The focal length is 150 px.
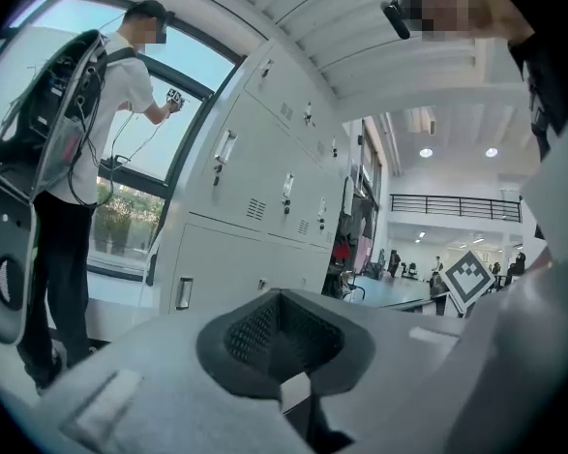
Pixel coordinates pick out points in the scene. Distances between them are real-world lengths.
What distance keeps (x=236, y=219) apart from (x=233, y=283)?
0.215m

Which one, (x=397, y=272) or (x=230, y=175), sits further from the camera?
(x=397, y=272)

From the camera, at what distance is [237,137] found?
393mm

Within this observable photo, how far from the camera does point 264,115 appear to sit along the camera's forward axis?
0.446 metres

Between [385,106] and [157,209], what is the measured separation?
8.075ft

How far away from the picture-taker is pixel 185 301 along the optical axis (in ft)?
1.139

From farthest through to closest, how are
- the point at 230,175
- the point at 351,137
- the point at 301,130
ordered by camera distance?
the point at 351,137 → the point at 301,130 → the point at 230,175

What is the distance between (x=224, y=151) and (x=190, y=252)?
0.983ft

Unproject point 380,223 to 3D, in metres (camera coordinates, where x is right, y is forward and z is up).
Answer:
(3.752, 5.140, 0.109)

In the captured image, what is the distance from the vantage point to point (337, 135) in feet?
2.791

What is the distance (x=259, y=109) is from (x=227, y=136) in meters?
0.178

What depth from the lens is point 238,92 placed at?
0.356 metres

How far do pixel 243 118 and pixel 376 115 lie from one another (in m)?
5.236

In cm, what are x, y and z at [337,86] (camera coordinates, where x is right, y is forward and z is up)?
(70.5, 134.6, 177.1)

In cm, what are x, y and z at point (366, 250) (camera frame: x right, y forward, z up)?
(126.0, 209.2, -36.7)

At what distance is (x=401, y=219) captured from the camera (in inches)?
215.43

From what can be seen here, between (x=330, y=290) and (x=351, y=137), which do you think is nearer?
(x=330, y=290)

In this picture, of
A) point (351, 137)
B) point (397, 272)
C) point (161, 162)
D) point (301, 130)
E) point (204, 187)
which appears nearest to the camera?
point (204, 187)

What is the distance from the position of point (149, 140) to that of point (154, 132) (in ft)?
0.234

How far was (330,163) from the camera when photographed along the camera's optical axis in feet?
2.675

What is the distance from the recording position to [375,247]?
508.1 cm

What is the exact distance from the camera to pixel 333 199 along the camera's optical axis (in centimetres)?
88.4

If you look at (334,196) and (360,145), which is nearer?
(334,196)
